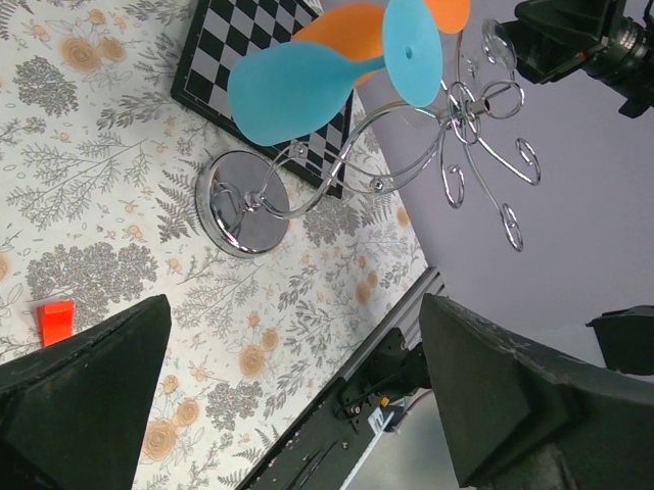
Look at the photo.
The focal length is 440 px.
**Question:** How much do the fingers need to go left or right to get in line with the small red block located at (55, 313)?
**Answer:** Roughly 22.3 cm left.

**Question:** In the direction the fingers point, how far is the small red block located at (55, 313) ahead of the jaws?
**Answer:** The small red block located at (55, 313): 12.8 cm.

